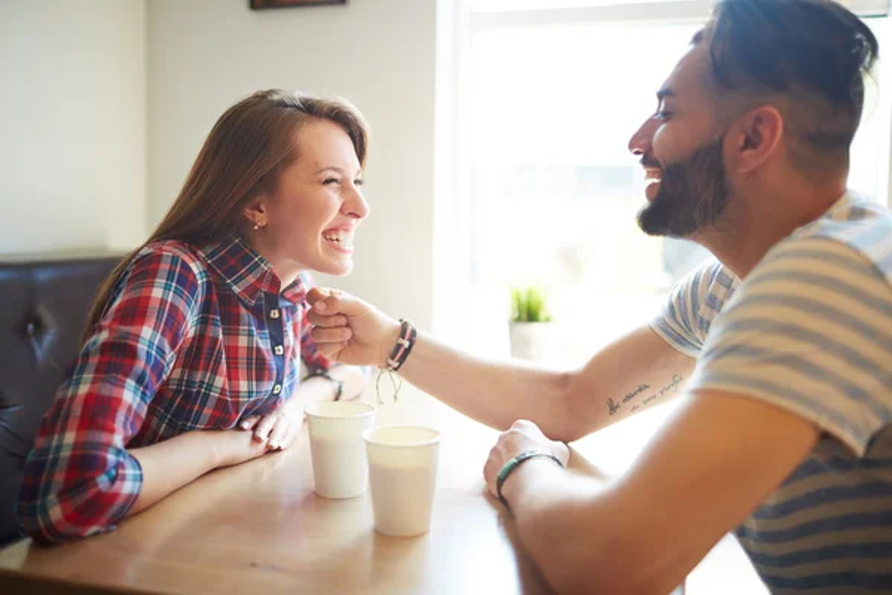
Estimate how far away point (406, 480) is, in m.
0.966
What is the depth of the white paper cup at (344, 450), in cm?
110.9
